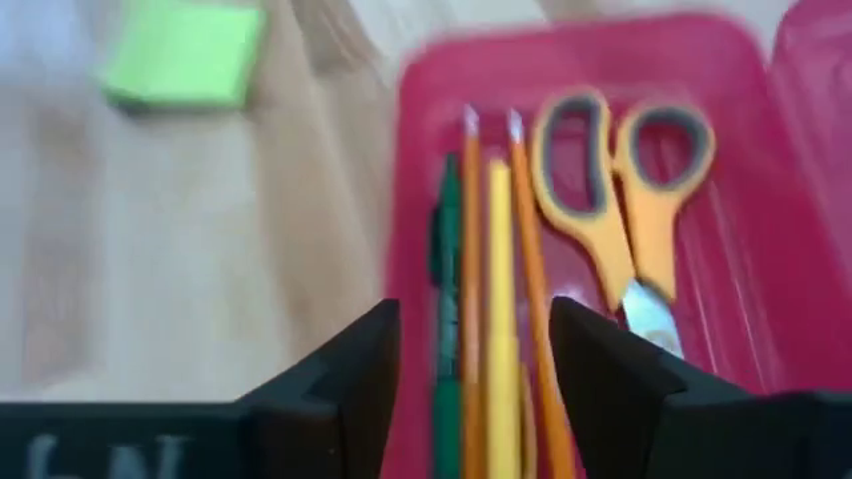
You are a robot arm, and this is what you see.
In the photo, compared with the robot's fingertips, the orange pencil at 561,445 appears lower.
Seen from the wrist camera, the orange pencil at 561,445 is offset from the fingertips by 3.2 cm right.
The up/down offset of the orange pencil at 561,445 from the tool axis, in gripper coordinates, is 5.7 cm down.
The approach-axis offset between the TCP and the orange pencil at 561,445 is 1.3 cm.
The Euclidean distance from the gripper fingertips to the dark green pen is 7.7 cm.
